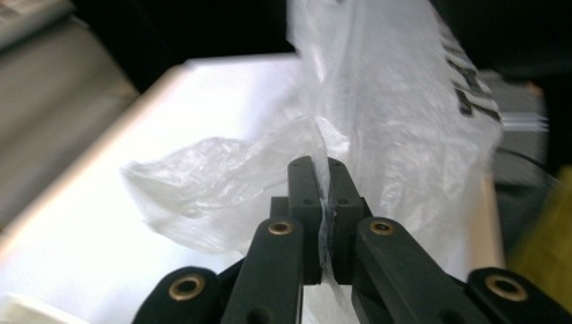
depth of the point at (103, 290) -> 28.2 centimeters
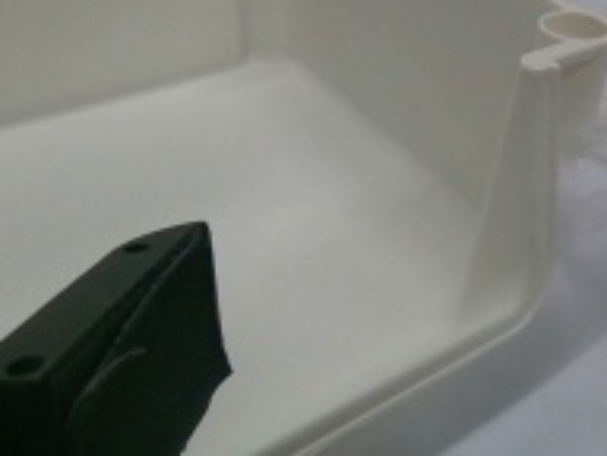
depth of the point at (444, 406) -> 17.4 centimeters
